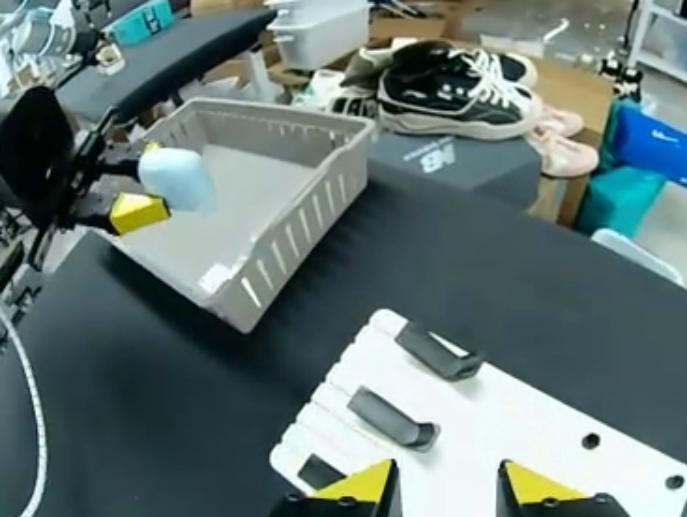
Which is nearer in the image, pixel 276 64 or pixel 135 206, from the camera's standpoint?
pixel 135 206

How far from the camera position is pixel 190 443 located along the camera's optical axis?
0.302 m

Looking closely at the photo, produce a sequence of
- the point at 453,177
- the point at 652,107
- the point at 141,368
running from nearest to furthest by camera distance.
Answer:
the point at 141,368, the point at 453,177, the point at 652,107

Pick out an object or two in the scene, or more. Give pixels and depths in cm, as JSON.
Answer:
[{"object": "board", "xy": [633, 484], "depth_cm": 18.9}]

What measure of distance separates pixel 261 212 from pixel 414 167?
0.300 meters

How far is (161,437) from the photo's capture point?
31.1 cm

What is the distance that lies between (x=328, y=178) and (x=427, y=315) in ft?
0.523

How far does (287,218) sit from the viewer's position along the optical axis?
0.336 meters

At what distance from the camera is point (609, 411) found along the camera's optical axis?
0.236 m

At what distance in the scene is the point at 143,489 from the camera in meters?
0.283

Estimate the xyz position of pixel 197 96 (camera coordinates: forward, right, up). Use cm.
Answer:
(216.4, -93.5, 98.4)

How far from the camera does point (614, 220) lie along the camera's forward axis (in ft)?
3.155

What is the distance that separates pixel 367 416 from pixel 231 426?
0.128m

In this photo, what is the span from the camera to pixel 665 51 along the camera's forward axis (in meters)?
1.861

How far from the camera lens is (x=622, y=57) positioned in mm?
2178

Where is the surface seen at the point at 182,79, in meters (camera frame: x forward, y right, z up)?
(1.094, -0.538, 0.565)

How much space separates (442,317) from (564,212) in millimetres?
960

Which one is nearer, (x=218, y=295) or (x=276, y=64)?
(x=218, y=295)
